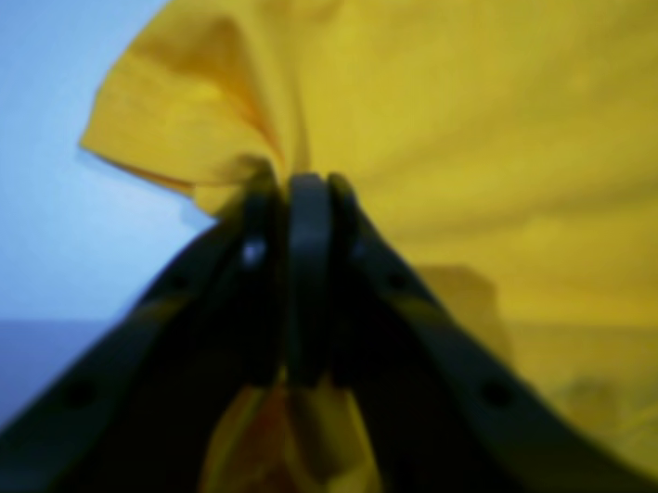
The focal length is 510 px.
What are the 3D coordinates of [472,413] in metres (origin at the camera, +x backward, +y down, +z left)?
(-0.062, 0.020, -0.017)

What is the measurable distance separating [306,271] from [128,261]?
0.054 meters

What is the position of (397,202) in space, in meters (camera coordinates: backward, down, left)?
(-0.135, -0.012, -0.018)

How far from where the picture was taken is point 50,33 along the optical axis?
120 mm

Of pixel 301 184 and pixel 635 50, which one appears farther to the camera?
pixel 635 50

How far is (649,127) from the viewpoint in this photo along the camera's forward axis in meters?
0.145

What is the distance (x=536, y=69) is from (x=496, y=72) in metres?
0.012

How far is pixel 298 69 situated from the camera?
0.429ft

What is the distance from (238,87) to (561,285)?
10.1 cm

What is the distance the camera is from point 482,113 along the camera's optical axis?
0.139 meters

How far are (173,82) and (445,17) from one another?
0.246 ft

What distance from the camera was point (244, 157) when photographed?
11.6 cm

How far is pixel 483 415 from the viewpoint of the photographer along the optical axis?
6.2 centimetres

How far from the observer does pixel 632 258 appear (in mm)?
145

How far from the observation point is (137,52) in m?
0.123

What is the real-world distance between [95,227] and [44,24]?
5.3cm

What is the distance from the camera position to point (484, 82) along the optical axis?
0.456 feet

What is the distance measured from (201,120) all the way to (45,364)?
73 mm

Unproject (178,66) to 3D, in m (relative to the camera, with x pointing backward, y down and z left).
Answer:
(-0.125, -0.046, 0.039)

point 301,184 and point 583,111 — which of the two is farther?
point 583,111
